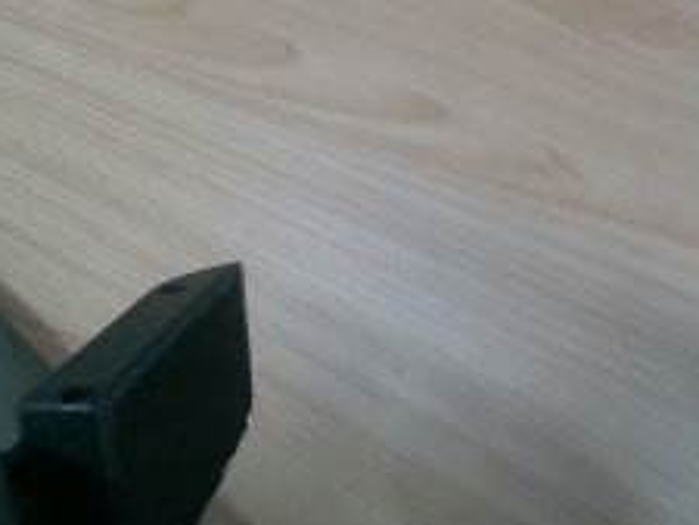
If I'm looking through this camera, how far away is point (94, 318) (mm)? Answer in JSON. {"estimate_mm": 162}
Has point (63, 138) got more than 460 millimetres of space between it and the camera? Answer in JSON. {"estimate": false}
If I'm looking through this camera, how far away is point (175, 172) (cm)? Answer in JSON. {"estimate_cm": 18.0}
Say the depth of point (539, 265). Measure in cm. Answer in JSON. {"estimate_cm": 15.1}
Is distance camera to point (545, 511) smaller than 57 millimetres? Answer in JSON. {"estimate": false}
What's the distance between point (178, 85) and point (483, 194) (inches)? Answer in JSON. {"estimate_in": 3.6}
